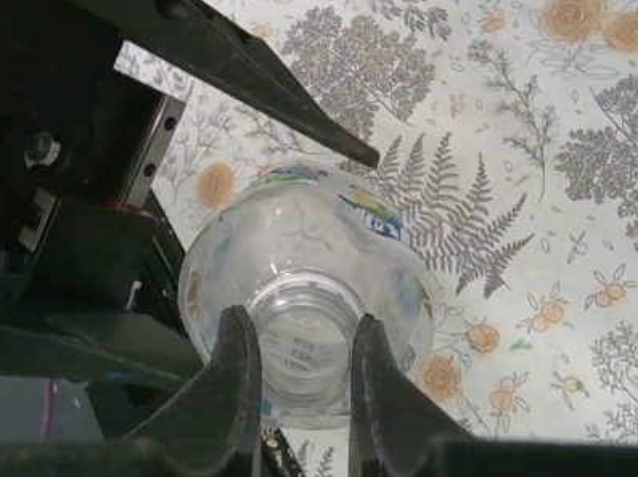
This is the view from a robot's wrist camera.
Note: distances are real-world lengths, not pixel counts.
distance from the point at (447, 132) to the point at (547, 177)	8 centimetres
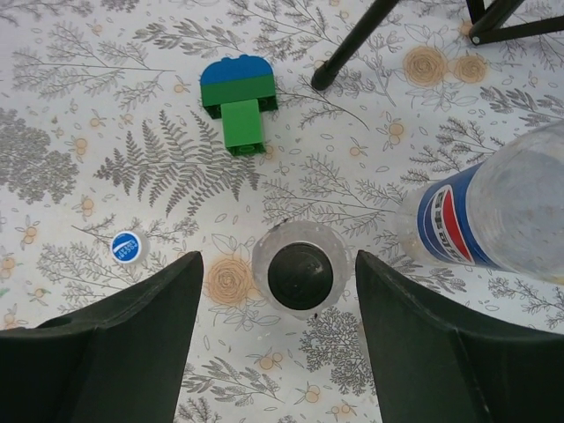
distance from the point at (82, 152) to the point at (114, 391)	32 centimetres
